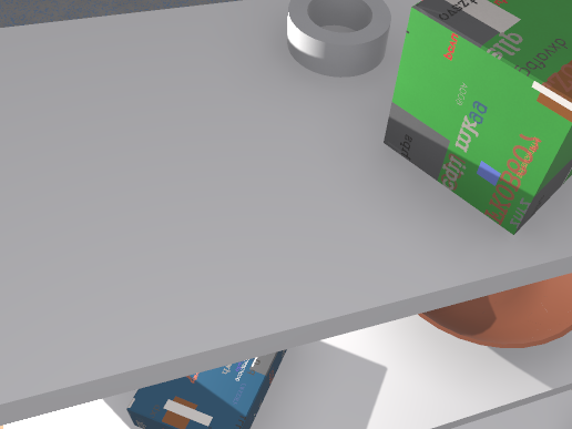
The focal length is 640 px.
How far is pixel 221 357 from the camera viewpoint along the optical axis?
0.747 ft

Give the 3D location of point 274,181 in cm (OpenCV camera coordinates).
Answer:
(-0.5, -1.4, 26.8)

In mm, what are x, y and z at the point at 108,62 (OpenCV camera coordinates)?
(-83, -71, 311)

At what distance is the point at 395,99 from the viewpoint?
26.1cm

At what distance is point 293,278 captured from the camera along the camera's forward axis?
0.239m

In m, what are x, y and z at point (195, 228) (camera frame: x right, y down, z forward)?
(-0.035, 0.006, 0.252)

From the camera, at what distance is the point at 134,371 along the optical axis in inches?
8.56

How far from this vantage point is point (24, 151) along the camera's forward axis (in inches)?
10.82

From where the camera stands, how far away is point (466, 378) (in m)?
0.413

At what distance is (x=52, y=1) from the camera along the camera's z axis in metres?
2.035

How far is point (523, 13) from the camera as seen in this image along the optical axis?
22.6 centimetres

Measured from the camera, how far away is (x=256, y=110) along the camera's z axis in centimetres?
29.4
